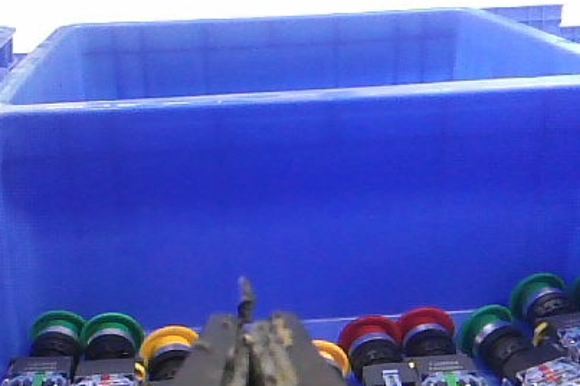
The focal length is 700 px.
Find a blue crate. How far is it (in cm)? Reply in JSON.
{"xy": [248, 55], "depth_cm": 73.5}
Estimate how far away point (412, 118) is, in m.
0.430
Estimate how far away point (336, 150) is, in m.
0.433
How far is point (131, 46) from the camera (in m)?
0.723
